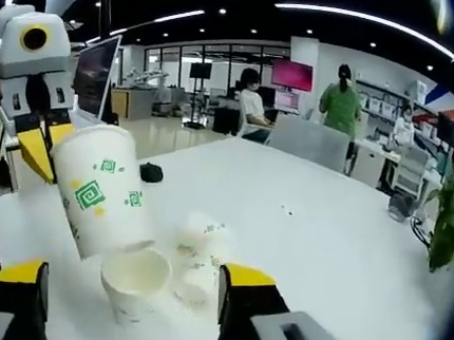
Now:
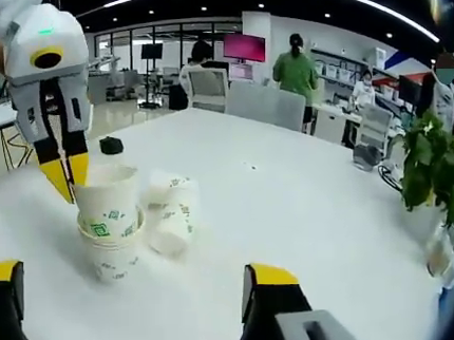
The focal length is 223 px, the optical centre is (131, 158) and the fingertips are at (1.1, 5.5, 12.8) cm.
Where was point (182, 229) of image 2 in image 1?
[208, 283]
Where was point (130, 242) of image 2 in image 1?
[154, 283]
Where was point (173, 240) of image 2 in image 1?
[198, 292]
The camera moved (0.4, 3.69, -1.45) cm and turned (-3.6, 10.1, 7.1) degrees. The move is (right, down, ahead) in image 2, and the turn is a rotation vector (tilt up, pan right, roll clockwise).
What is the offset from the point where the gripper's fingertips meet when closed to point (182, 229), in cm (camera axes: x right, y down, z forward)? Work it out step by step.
Same point in image 1: (208, 283)
Lens distortion: too large to triangulate
Estimated depth ≈ 27.5 cm
Right of the camera ≈ 6.6 cm
Down from the camera ≈ 9.3 cm
From the fingertips = (right, down, depth) − fingertips = (6.6, 9.3, 27.5) − (1.1, 5.5, 12.8) = (5.5, 3.8, 14.7) cm
Between the fingers? no
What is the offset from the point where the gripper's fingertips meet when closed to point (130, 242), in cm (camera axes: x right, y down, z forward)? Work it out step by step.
Same point in image 1: (154, 283)
Lens distortion: too large to triangulate
Estimated depth ≈ 21.6 cm
Right of the camera ≈ -0.1 cm
Down from the camera ≈ 8.5 cm
From the fingertips = (right, down, depth) − fingertips = (-0.1, 8.5, 21.6) − (1.1, 5.5, 12.8) = (-1.2, 3.0, 8.8) cm
Between the fingers? no
